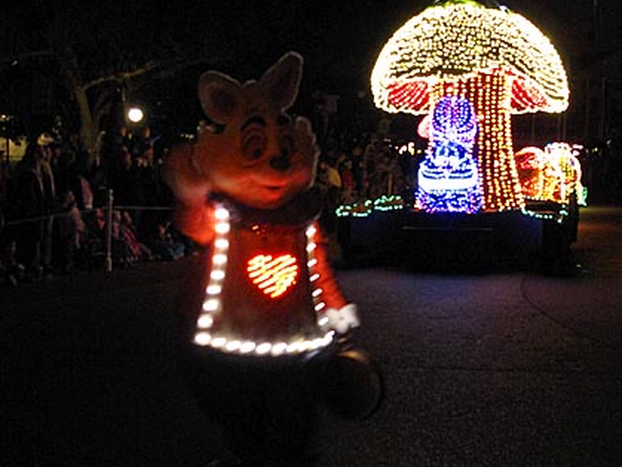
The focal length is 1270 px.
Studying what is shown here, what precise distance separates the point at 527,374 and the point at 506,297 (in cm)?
502

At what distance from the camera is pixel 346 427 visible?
24.7ft

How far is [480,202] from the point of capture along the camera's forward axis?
18884 mm

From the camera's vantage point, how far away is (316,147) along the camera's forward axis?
6.34m

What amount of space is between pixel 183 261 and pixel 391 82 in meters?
4.49

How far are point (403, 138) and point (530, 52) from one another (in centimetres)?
2078

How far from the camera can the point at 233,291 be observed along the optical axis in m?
5.89

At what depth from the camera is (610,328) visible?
38.9 ft

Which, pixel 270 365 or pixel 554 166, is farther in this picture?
pixel 554 166

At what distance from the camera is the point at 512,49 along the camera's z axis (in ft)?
62.1

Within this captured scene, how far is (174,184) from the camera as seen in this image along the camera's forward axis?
6.21 metres

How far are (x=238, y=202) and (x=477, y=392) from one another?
10.6 ft

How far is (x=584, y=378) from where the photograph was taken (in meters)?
9.22

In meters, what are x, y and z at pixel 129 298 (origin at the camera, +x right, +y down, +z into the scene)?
(-1.92, 0.69, 13.50)

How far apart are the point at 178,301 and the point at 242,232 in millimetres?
455

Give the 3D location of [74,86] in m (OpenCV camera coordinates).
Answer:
(-6.38, -3.97, 34.36)

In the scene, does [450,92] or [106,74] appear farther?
[106,74]

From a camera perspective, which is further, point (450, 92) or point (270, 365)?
point (450, 92)

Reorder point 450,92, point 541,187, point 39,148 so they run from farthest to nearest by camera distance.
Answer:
point 541,187 → point 450,92 → point 39,148

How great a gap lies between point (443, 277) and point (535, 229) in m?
1.71

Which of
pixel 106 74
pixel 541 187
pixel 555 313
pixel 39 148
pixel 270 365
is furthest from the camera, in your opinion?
pixel 106 74

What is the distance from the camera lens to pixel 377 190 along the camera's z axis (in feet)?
88.0

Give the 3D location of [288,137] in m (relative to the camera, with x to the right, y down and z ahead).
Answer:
(-0.11, -0.47, 6.14)
